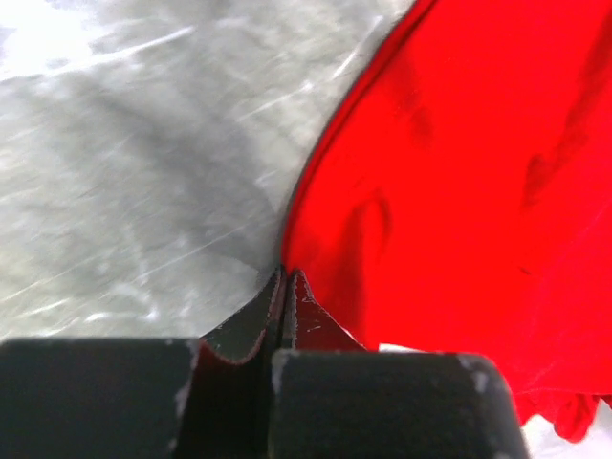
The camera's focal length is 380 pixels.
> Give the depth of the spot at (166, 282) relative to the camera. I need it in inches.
5.4 inches
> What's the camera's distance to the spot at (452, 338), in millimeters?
214 millimeters
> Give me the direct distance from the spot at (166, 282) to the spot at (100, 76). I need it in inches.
2.9 inches
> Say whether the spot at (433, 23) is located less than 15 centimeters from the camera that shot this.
yes
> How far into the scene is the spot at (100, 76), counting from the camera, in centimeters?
9.2 centimeters
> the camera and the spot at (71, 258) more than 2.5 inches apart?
yes
